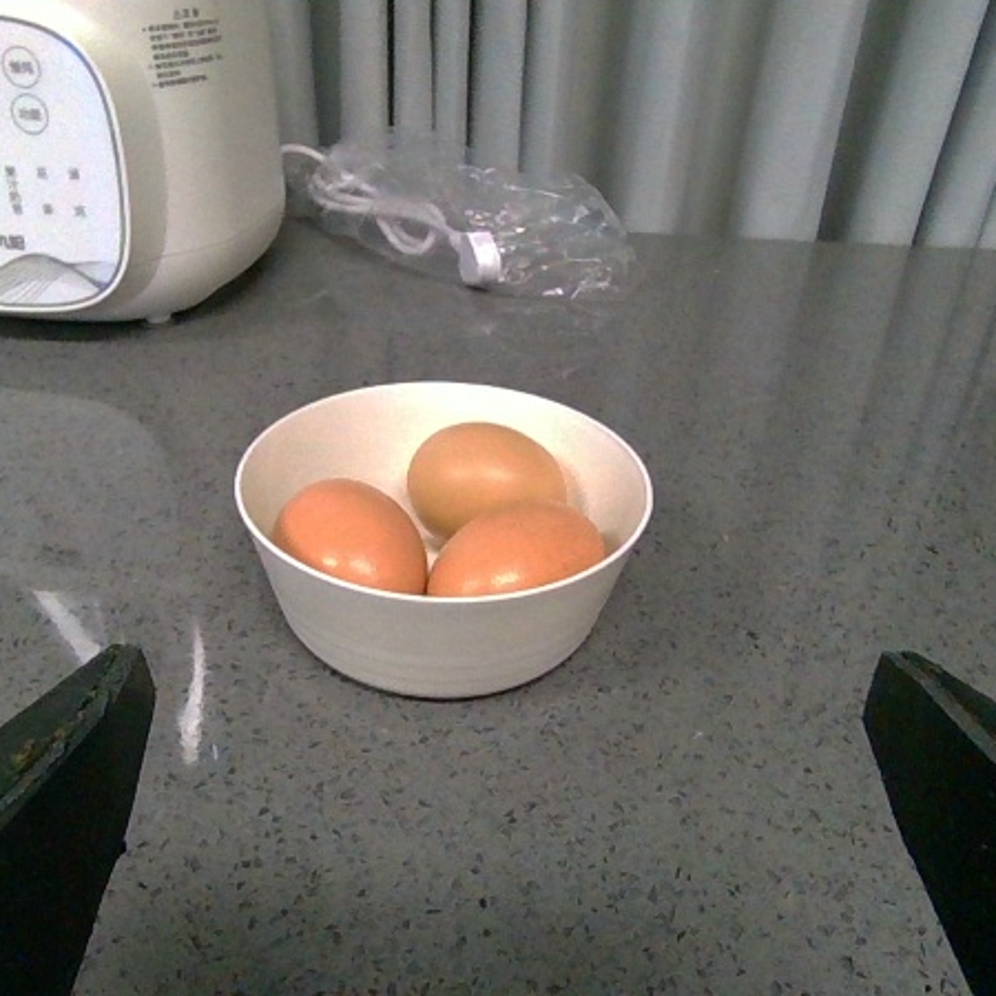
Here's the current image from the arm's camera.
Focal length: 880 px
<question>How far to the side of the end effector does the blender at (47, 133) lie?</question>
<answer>Left: 174 millimeters</answer>
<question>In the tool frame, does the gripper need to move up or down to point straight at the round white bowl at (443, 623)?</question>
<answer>Down</answer>
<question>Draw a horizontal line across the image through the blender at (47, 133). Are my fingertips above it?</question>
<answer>No</answer>
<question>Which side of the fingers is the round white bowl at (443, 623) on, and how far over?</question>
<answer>Left: 3 millimeters</answer>
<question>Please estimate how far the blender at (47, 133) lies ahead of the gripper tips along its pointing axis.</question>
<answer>332 millimeters</answer>
